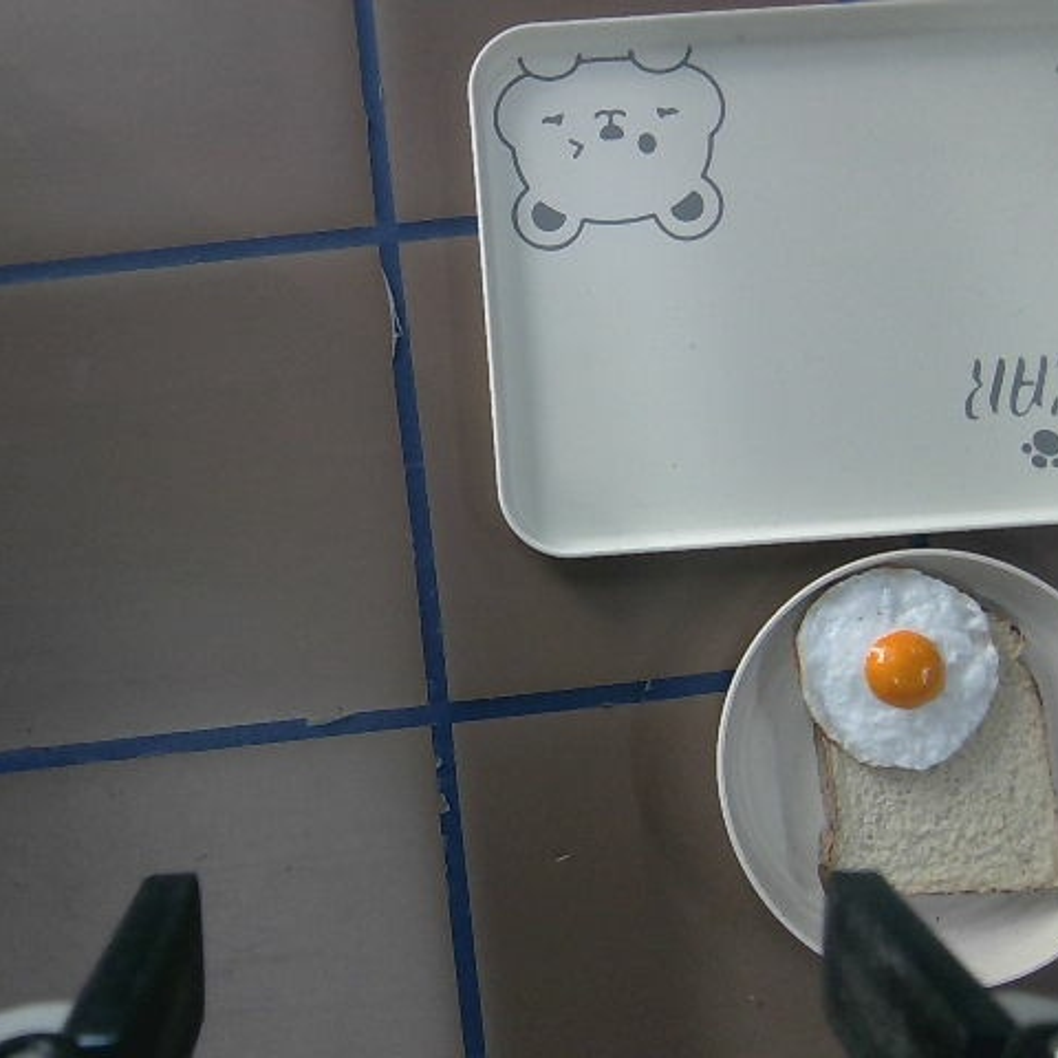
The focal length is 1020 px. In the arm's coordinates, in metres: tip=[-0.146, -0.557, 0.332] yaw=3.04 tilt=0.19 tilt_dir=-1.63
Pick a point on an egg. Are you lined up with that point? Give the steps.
Egg: pixel (895, 655)
Spot straight below the gripper: (457, 709)
Offset right in the picture ≈ 0.196 m
Offset up in the picture ≈ 0.026 m
Picture right, in the arm's axes = (cos(yaw), sin(yaw)) = (cos(3.04), sin(3.04)) = (-0.995, 0.101)
Picture up, in the arm's axes = (-sin(yaw), cos(yaw)) = (-0.101, -0.995)
Move = offset right * picture right + offset up * picture up = 0.196 * (-0.995, 0.101) + 0.026 * (-0.101, -0.995) = (-0.198, -0.006) m
Target = tip + move = (-0.146, -0.557) + (-0.198, -0.006) = (-0.344, -0.563) m
Length of the move = sqrt((-0.198)^2 + (-0.006)^2) = 0.198 m
Lined up (within 0.02 m)? 0.198 >= 0.02, so no
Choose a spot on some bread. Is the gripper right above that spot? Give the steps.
Bread: pixel (970, 825)
Spot straight below the gripper: (457, 709)
Offset right in the picture ≈ 0.235 m
Offset up in the picture ≈ -0.052 m
Picture right, in the arm's axes = (cos(yaw), sin(yaw)) = (cos(3.04), sin(3.04)) = (-0.995, 0.101)
Picture up, in the arm's axes = (-sin(yaw), cos(yaw)) = (-0.101, -0.995)
Move = offset right * picture right + offset up * picture up = 0.235 * (-0.995, 0.101) + (-0.052) * (-0.101, -0.995) = (-0.229, 0.075) m
Target = tip + move = (-0.146, -0.557) + (-0.229, 0.075) = (-0.375, -0.482) m
Length of the move = sqrt((-0.229)^2 + 0.075^2) = 0.241 m
Lined up (within 0.02 m)? 0.241 >= 0.02, so no
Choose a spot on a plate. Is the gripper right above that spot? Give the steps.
Plate: pixel (1003, 935)
Spot straight below the gripper: (457, 709)
Offset right in the picture ≈ 0.251 m
Offset up in the picture ≈ -0.103 m
Picture right, in the arm's axes = (cos(yaw), sin(yaw)) = (cos(3.04), sin(3.04)) = (-0.995, 0.101)
Picture up, in the arm's axes = (-sin(yaw), cos(yaw)) = (-0.101, -0.995)
Move = offset right * picture right + offset up * picture up = 0.251 * (-0.995, 0.101) + (-0.103) * (-0.101, -0.995) = (-0.239, 0.128) m
Target = tip + move = (-0.146, -0.557) + (-0.239, 0.128) = (-0.385, -0.429) m
Length of the move = sqrt((-0.239)^2 + 0.128^2) = 0.271 m
Lined up (within 0.02 m)? 0.271 >= 0.02, so no
